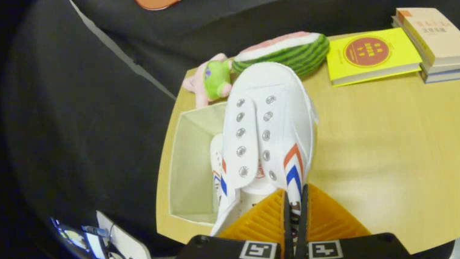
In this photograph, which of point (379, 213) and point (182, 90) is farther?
point (182, 90)

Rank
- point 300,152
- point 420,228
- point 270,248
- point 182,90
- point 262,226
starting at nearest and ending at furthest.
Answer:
point 270,248 → point 262,226 → point 300,152 → point 420,228 → point 182,90

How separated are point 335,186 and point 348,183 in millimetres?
28

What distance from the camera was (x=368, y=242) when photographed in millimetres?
54

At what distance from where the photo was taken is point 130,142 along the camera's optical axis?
89.6cm

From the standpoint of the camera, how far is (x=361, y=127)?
389mm

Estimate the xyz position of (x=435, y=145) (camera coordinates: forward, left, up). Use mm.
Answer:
(257, -450, -64)

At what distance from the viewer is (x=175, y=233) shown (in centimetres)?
50.5

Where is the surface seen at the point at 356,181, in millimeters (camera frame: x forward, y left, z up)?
(341, -255, -140)

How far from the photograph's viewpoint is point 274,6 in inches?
21.57

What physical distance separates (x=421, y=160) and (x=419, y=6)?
0.702m

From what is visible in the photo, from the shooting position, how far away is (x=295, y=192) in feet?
0.417

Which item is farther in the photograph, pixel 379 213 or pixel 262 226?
pixel 379 213

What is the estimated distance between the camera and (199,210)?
1.449 feet

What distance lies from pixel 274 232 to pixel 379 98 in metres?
0.496

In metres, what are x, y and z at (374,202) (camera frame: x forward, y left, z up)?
(0.296, -0.278, -0.189)

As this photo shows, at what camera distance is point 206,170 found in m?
0.517

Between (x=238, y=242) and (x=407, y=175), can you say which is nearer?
(x=238, y=242)

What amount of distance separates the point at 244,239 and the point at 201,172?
1.381 ft

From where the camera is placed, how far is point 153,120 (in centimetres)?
103.7

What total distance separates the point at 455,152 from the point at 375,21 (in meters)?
0.627

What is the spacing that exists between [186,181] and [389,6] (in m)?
0.931

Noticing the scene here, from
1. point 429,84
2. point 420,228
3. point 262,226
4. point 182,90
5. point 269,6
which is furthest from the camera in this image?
point 182,90
